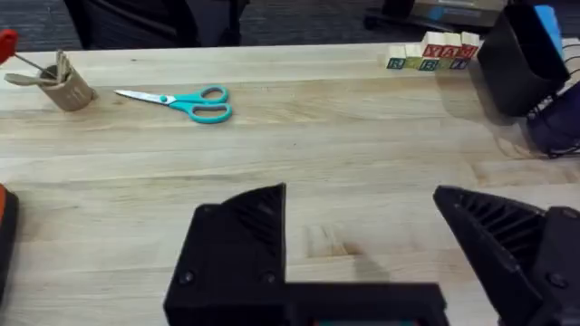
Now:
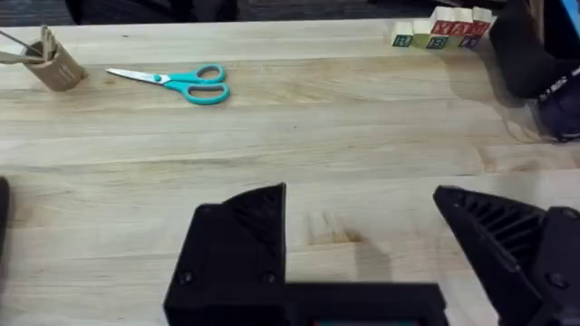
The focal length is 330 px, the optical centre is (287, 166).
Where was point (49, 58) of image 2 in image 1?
[62, 80]
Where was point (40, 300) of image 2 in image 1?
[45, 312]
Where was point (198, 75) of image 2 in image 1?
[203, 96]
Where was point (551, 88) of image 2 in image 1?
[538, 107]
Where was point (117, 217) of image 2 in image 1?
[122, 231]
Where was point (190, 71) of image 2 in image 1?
[195, 92]
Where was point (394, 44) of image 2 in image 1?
[388, 67]
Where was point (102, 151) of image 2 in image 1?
[110, 168]
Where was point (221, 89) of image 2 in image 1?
[224, 108]
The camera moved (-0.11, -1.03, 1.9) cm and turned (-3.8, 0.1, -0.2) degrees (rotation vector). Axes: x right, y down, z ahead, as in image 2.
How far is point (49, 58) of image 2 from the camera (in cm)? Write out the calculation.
Same point in image 1: (62, 80)
Lens distortion: small
Corrected for the turn = (62, 80) rotated by (3.8, -0.1, 0.2) degrees = (57, 55)
Disparity in x = 57 - 49 = 8 px, too small to triangulate
Depth ≈ 48.9 cm
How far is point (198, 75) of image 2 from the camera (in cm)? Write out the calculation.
Same point in image 1: (203, 96)
Lens distortion: small
Corrected for the turn = (203, 96) rotated by (3.8, -0.1, 0.2) degrees = (201, 72)
Disparity in x = 201 - 198 = 3 px, too small to triangulate
Depth ≈ 55.3 cm
